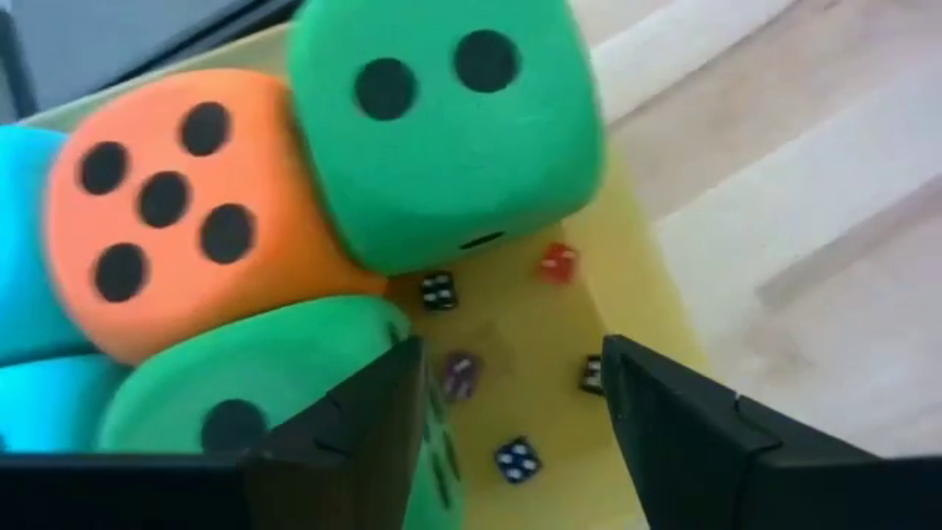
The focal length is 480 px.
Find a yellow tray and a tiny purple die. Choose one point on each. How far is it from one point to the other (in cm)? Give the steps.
Yellow tray: at (527, 323), depth ≈ 19.7 cm
Tiny purple die: at (462, 362), depth ≈ 19.5 cm
Offset across the image ≈ 3.1 cm
Depth offset = 19.7 − 19.5 = 0.2 cm
Total distance = √(offset across the image² + depth offset²) = √(3.1² + 0.2²) = 3.1 cm
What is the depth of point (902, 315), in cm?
18.1
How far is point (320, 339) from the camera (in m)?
0.12
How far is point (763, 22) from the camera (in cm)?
22.2
